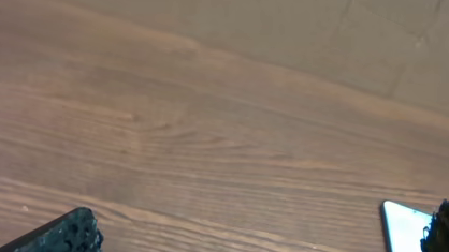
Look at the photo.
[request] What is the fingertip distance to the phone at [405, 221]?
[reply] 320 mm.
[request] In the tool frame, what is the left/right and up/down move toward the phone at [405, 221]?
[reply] Right: 144 mm, then down: 200 mm.
